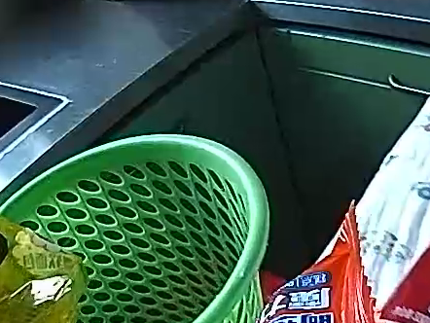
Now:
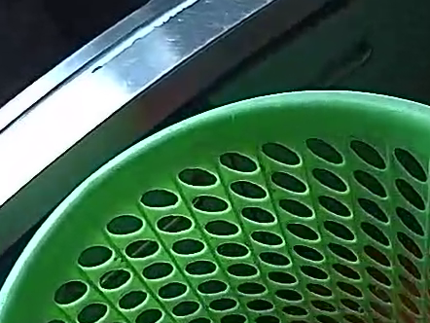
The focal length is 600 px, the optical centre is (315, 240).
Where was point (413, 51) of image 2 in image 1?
[220, 124]
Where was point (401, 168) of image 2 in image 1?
[175, 173]
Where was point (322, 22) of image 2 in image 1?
[147, 111]
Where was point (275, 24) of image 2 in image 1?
[114, 114]
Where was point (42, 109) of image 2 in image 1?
out of view
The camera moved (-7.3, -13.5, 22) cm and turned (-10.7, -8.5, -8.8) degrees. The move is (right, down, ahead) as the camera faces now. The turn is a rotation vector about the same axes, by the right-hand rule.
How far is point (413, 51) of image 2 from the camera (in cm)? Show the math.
Same point in image 1: (220, 124)
Lens distortion: too large to triangulate
Depth ≈ 57.1 cm
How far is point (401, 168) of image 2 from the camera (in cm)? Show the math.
Same point in image 1: (175, 173)
Lens distortion: small
With the camera's turn undone = (175, 173) rotated by (10.7, 8.5, 8.8) degrees = (283, 44)
Disparity in y = 44 - 168 = -124 px
Pixels from centre = 44 - 240 = -196 px
Depth = (focal length * move down - pixels from centre * move ahead) / disparity = (600 * (-13.5) - (-196) * 22) / (-124) = (-8100 - (-4312)) / (-124) = -3788 / (-124) = 30.5 cm
